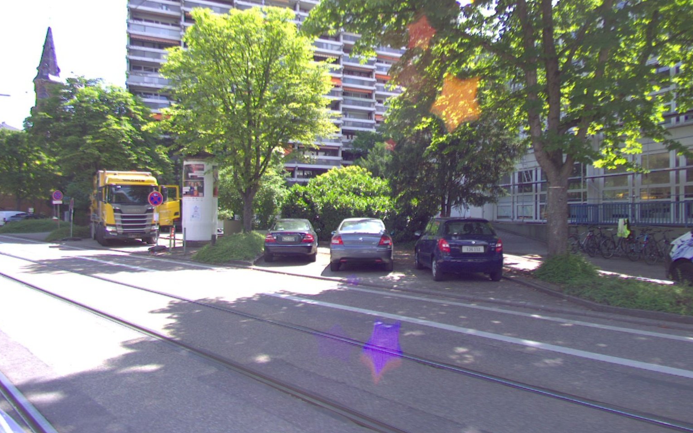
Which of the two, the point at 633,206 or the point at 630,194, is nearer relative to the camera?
the point at 633,206

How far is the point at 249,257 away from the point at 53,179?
156 ft

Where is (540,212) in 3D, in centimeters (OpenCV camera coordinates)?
(1031, -21, 2360)

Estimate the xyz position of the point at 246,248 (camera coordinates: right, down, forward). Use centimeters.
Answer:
(-352, 111, 1636)

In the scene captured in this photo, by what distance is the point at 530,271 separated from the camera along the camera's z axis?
1291 cm

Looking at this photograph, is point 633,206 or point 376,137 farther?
point 376,137

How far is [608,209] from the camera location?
58.6 feet

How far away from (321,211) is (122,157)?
17422 millimetres

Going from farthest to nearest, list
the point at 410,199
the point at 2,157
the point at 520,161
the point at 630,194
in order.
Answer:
1. the point at 2,157
2. the point at 630,194
3. the point at 410,199
4. the point at 520,161

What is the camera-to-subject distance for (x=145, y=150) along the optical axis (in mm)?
33308

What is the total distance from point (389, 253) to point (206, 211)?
465 inches

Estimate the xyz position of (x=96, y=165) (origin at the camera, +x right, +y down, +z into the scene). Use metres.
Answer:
(-17.76, -3.52, 33.05)

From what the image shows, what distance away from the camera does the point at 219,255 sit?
50.4 feet

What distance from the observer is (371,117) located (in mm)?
60410

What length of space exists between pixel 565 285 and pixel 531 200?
52.0 feet

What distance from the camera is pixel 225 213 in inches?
1120

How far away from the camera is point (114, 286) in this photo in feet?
34.2

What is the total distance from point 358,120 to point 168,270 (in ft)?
165

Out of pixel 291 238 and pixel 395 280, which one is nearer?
pixel 395 280

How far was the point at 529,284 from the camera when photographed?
9.85m

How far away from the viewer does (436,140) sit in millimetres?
16417

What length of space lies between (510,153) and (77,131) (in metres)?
26.9

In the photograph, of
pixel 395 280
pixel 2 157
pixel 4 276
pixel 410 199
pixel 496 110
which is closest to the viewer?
pixel 395 280
